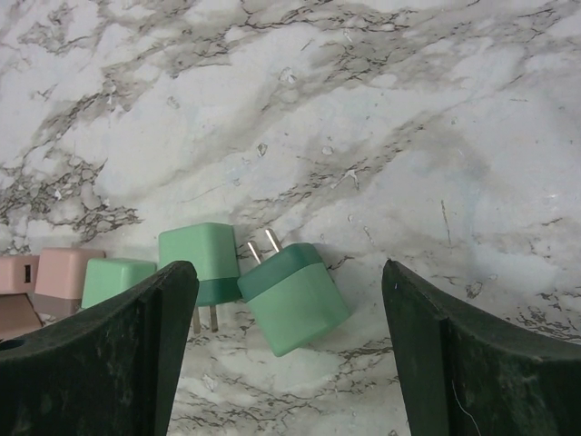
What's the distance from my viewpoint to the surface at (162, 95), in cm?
I'd estimate 27 cm.
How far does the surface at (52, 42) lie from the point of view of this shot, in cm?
About 33 cm.
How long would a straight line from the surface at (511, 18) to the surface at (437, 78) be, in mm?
Around 41 mm.
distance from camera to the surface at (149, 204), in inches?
It's about 11 in away.
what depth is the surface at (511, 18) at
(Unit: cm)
About 18 cm.
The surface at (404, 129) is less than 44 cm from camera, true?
yes
